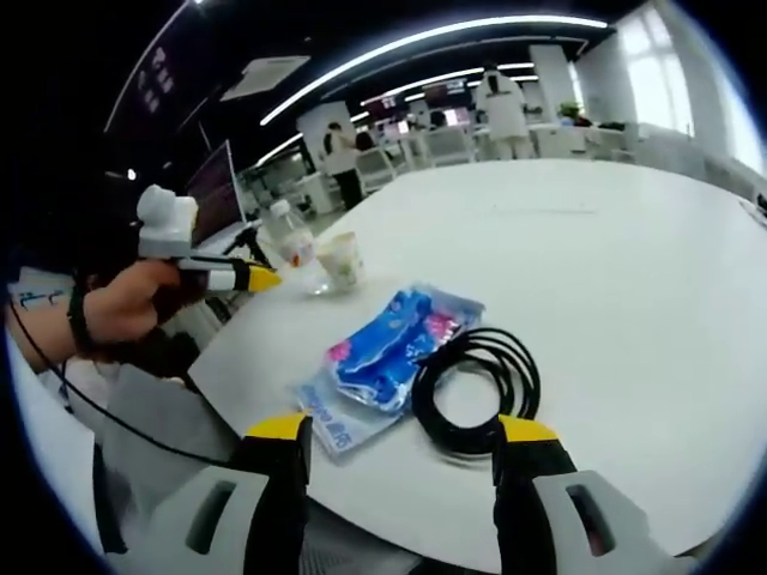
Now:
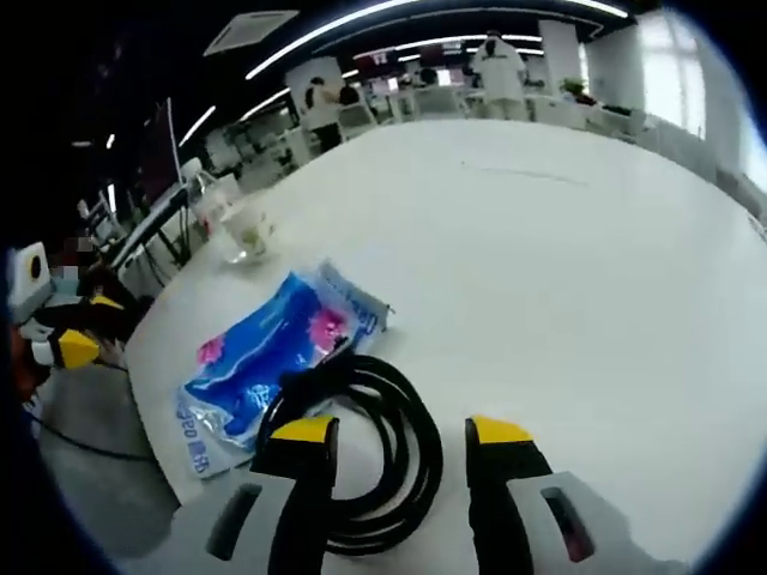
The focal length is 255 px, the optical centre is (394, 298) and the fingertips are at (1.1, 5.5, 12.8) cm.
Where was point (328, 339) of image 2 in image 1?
[443, 331]
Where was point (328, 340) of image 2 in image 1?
[444, 332]
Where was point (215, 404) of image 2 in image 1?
[361, 384]
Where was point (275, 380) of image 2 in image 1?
[409, 361]
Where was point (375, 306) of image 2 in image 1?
[474, 305]
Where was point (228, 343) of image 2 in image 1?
[354, 344]
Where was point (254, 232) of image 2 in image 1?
[348, 266]
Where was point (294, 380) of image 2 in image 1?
[430, 355]
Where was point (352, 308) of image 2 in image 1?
[457, 309]
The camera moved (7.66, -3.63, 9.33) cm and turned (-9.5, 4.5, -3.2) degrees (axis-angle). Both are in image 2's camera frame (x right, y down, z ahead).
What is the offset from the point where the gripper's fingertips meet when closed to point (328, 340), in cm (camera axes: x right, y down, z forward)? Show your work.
Match in image 1: (444, 332)
Lens distortion: small
With the camera's turn undone = (444, 332) rotated by (9.5, -4.5, 3.2) degrees = (422, 291)
Parallax in x = 422 − 328 = 94 px
Pixels from centre = 422 − 394 = 28 px
Depth = (focal length × move right − pixels from centre × move ahead) ÷ parallax = (255 × 7.66 − 28 × 9.33) ÷ 94 = (1953.3 − 261.24) ÷ 94 = 1692.06 ÷ 94 = 18.0 cm
Right of the camera ≈ -4.8 cm
Down from the camera ≈ 3.1 cm
From the fingertips = (right, down, depth) − fingertips = (-4.8, 3.1, 18.0) − (1.1, 5.5, 12.8) = (-5.9, -2.4, 5.2) cm
Between the fingers? no
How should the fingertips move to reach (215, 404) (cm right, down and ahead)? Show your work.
Match in image 1: (361, 384)
Lens distortion: too large to triangulate
Estimated depth ≈ 13.6 cm
Right of the camera ≈ -12.8 cm
Down from the camera ≈ 7.6 cm
From the fingertips = (right, down, depth) − fingertips = (-12.8, 7.6, 13.6) − (1.1, 5.5, 12.8) = (-13.9, 2.1, 0.8) cm
Between the fingers? no
